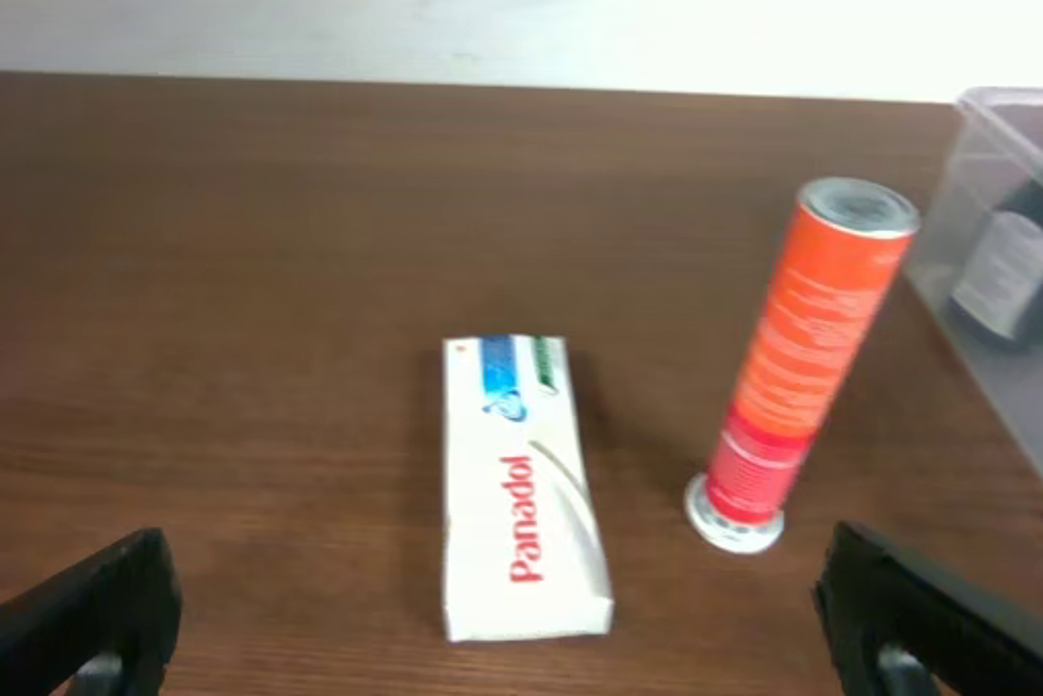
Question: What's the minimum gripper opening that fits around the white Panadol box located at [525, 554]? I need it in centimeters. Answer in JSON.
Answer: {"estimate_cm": 4.8}

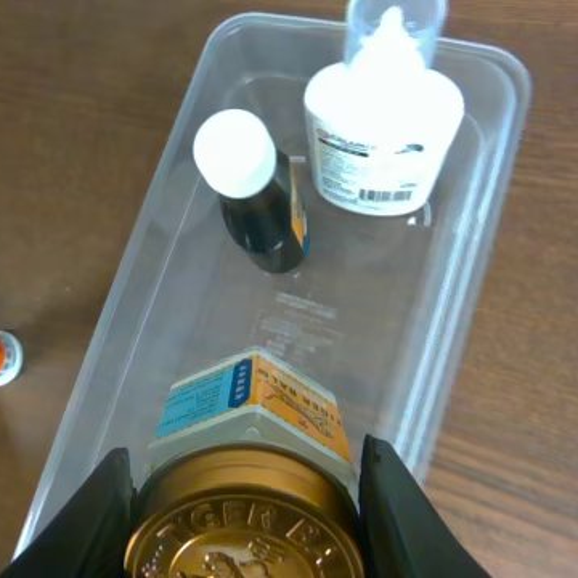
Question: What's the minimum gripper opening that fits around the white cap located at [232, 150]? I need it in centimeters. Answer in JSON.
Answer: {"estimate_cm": 3.0}

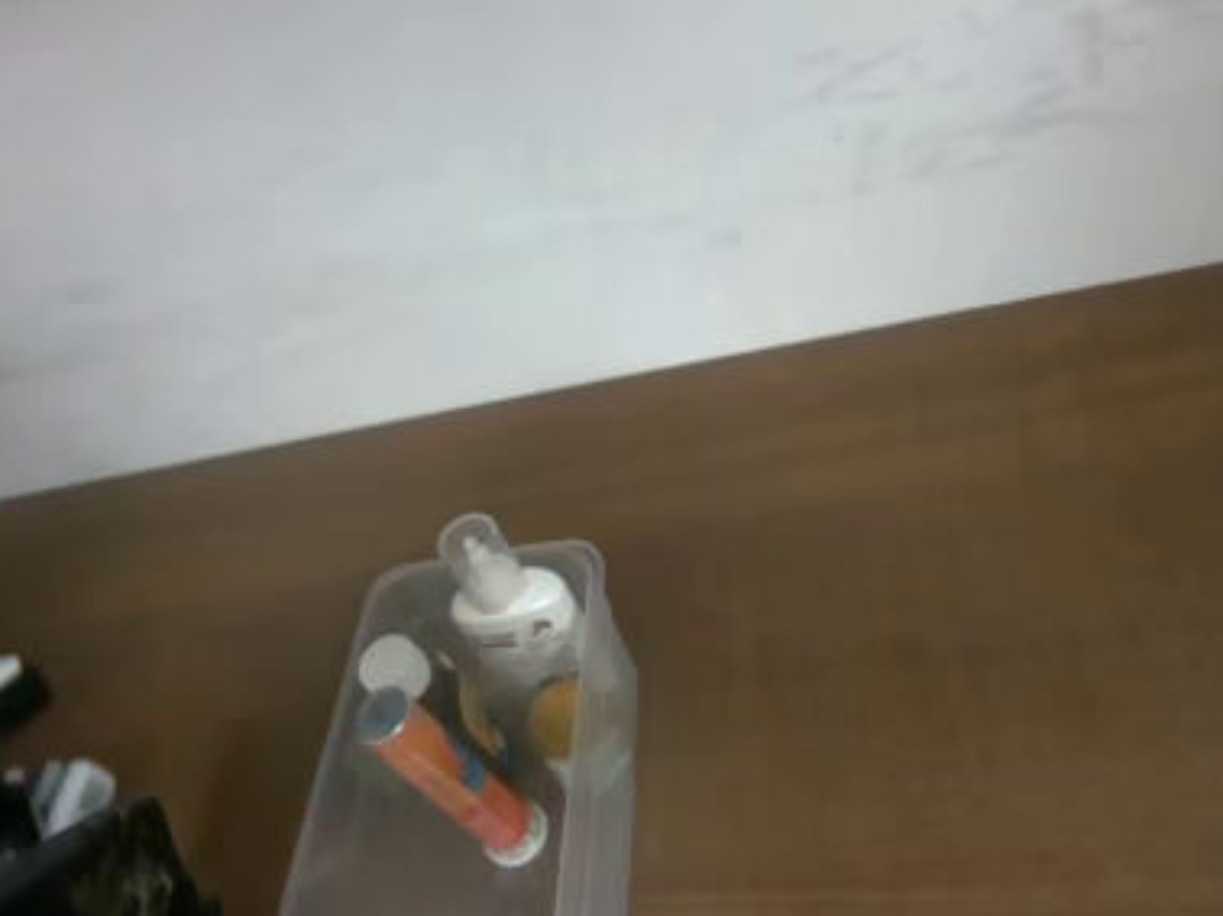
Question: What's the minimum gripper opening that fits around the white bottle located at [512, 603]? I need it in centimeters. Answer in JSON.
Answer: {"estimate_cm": 5.5}

